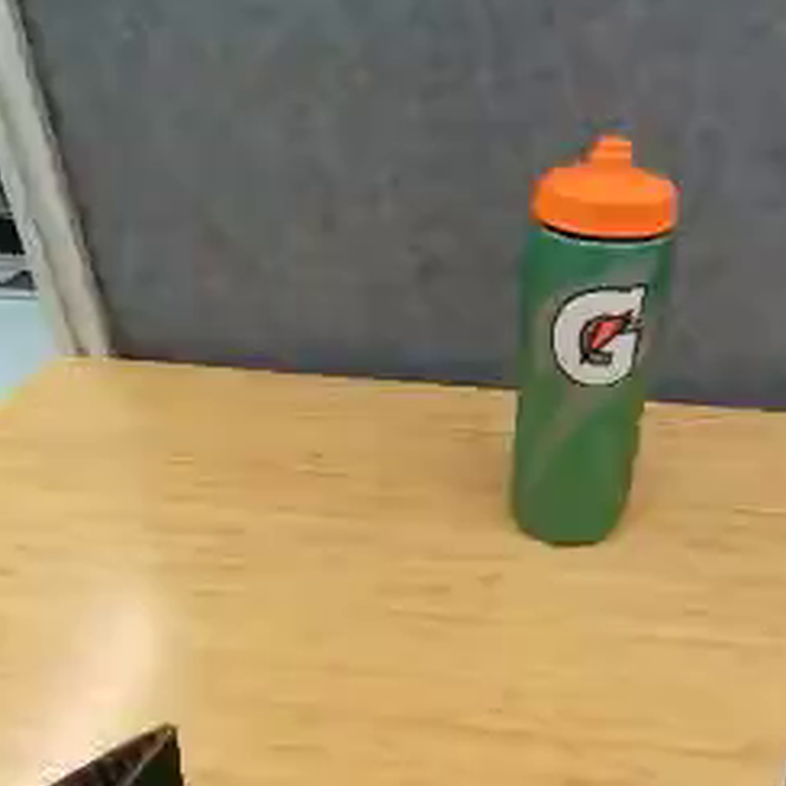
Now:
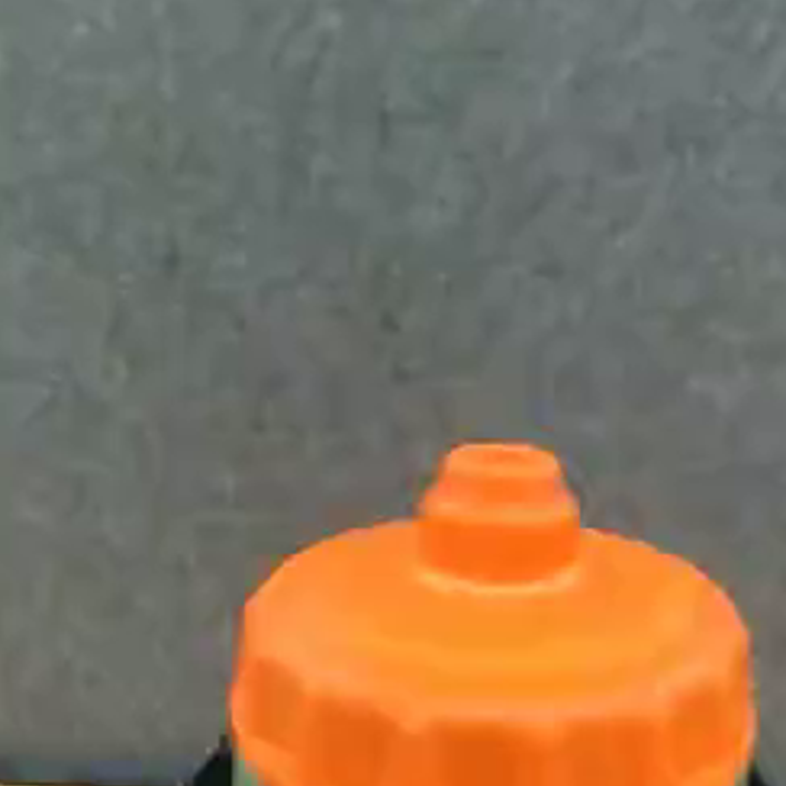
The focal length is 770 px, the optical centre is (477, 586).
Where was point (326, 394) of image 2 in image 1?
[494, 35]
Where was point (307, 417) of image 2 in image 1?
[477, 56]
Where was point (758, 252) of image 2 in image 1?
out of view
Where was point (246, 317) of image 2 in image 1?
out of view
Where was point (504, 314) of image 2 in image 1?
out of view
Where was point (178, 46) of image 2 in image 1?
out of view
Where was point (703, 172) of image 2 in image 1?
out of view
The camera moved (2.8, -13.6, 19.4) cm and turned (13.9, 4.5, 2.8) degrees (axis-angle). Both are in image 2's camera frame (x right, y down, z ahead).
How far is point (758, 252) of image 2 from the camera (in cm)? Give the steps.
In image 1: out of view, so can't triangulate
Depth ~ 34.6 cm
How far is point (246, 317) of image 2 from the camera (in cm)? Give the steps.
In image 1: out of view, so can't triangulate
Depth ~ 36.5 cm
